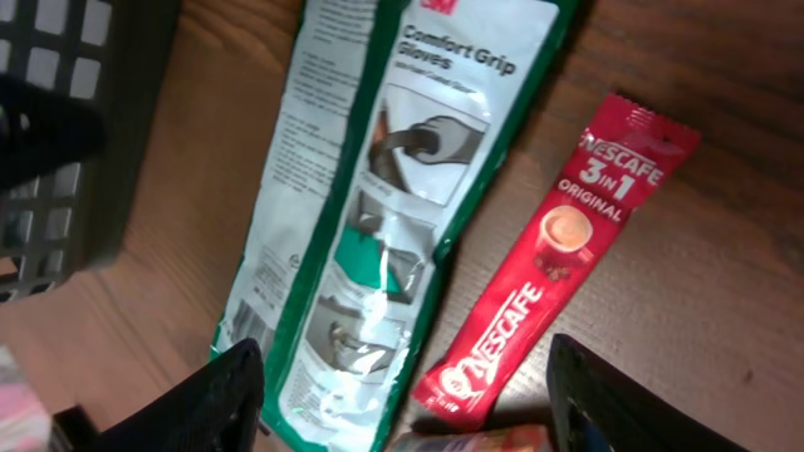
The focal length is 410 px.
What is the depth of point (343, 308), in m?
0.191
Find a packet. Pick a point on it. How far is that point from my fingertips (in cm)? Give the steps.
Where the fingertips would meet: pixel (397, 373), depth ≈ 9.5 cm
Packet: pixel (635, 146), depth ≈ 14.4 cm
Ahead = object depth - fingertip depth = 14.4 - 9.5 = 4.9 cm
Right of the fingertips ≈ 8.4 cm
Down from the fingertips ≈ -6.3 cm
Distance = √(ahead² + right² + down²) = √(4.9² + 8.4² + (-6.3)²) = 11.6 cm
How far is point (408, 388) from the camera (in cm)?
20.6
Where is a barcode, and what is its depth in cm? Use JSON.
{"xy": [249, 327], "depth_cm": 24.5}
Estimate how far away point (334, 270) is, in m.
0.196
